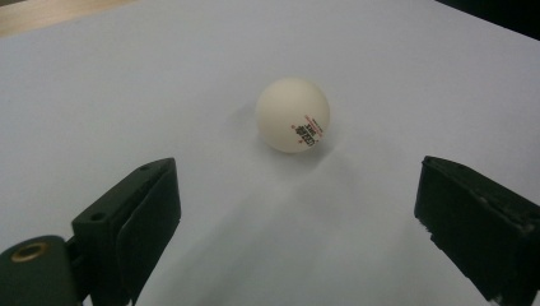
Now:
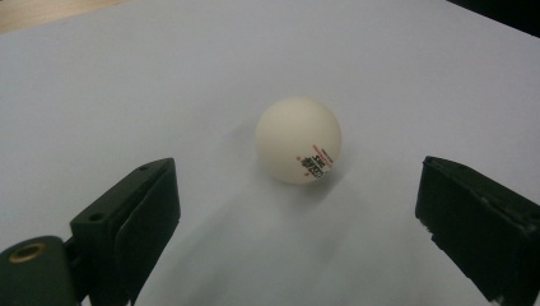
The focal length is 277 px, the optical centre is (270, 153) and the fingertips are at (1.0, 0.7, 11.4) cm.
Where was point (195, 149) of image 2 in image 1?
[200, 131]
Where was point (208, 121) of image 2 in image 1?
[211, 106]
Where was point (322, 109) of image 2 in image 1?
[313, 87]
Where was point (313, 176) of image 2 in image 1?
[306, 144]
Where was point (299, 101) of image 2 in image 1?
[293, 80]
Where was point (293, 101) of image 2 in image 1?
[287, 80]
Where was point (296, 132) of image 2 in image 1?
[290, 105]
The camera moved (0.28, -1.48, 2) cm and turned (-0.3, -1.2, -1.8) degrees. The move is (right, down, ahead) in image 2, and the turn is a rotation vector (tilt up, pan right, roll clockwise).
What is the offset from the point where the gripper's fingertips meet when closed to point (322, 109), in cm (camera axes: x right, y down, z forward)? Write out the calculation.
In image 1: (313, 87)
Lens distortion: small
Without the rotation = (313, 87) rotated by (0.3, 1.2, 1.8) degrees = (321, 87)
Disparity in y = 87 − 109 = -22 px
Pixels from centre = 87 − 153 = -66 px
Depth = (focal length × move down − pixels from centre × move ahead) ÷ disparity = (277 × (-1.48) − (-66) × 2) ÷ (-22) = (-409.96 − (-132)) ÷ (-22) = -277.96 ÷ (-22) = 12.6 cm
Right of the camera = (x − centre x) × depth ÷ focal length = (322 − 270) × 12.6 ÷ 277 = 2.4 cm
Down from the camera = (y − centre y) × depth ÷ focal length = (109 − 153) × 12.6 ÷ 277 = -2.0 cm
Offset = (right, down, depth) − fingertips = (2.4, -2.0, 12.6) − (1.0, 0.7, 11.4) = (1.4, -2.7, 1.2) cm
Between the fingers? no
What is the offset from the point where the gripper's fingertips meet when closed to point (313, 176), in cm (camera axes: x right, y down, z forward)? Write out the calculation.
In image 1: (306, 144)
Lens distortion: small
Without the rotation = (306, 144) rotated by (0.3, 1.2, 1.8) degrees = (312, 144)
Disparity in y = 144 − 176 = -32 px
Pixels from centre = 144 − 153 = -9 px
Depth = (focal length × move down − pixels from centre × move ahead) ÷ disparity = (277 × (-1.48) − (-9) × 2) ÷ (-32) = (-409.96 − (-18)) ÷ (-32) = -391.96 ÷ (-32) = 12.2 cm
Right of the camera = (x − centre x) × depth ÷ focal length = (313 − 270) × 12.2 ÷ 277 = 1.9 cm
Down from the camera = (y − centre y) × depth ÷ focal length = (176 − 153) × 12.2 ÷ 277 = 1.0 cm
Offset = (right, down, depth) − fingertips = (1.9, 1.0, 12.2) − (1.0, 0.7, 11.4) = (0.9, 0.3, 0.8) cm
Between the fingers? maybe
